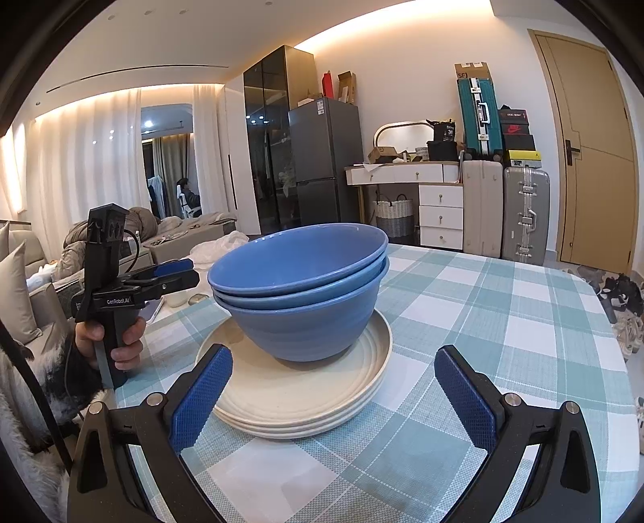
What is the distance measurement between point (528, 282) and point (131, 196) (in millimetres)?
3752

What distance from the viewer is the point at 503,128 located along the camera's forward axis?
139.2cm

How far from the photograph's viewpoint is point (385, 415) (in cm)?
20.3

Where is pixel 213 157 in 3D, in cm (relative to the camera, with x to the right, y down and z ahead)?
(-189.1, -186.5, 320.7)

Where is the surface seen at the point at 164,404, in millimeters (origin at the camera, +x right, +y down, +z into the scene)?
(-58, 44, 60)

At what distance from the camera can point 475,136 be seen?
4.898 feet

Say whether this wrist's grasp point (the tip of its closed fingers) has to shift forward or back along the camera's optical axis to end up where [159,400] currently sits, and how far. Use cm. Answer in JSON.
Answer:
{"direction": "back", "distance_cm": 6.8}

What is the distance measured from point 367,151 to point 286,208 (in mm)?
1308

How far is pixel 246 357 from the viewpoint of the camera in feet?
0.88

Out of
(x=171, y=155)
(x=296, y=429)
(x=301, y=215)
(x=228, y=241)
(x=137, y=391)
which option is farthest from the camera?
(x=171, y=155)

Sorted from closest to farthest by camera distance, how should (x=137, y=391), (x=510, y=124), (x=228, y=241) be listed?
(x=137, y=391) < (x=228, y=241) < (x=510, y=124)

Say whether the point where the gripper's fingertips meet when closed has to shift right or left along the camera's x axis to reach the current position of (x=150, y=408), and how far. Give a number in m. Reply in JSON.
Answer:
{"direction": "left", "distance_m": 0.063}

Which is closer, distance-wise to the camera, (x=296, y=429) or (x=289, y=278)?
(x=296, y=429)

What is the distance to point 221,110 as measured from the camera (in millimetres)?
2953

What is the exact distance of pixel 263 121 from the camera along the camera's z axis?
111.37 inches

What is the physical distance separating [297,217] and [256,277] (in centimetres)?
294.4

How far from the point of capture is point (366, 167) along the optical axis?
2.13 meters

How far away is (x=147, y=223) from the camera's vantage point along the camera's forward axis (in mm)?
1729

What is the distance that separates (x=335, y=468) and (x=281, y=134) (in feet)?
10.90

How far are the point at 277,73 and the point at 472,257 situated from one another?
3.43 m

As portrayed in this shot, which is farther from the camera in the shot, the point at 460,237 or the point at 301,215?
the point at 301,215

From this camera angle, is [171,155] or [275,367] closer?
[275,367]

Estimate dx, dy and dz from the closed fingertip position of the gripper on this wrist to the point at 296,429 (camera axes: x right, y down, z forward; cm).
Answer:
(-3.0, 7.9, 3.0)

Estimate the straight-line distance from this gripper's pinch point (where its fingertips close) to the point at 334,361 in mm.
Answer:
137

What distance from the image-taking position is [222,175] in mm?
3397

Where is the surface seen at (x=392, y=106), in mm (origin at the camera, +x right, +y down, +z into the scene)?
(629, -1831, 2139)

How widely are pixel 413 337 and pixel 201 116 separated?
4190mm
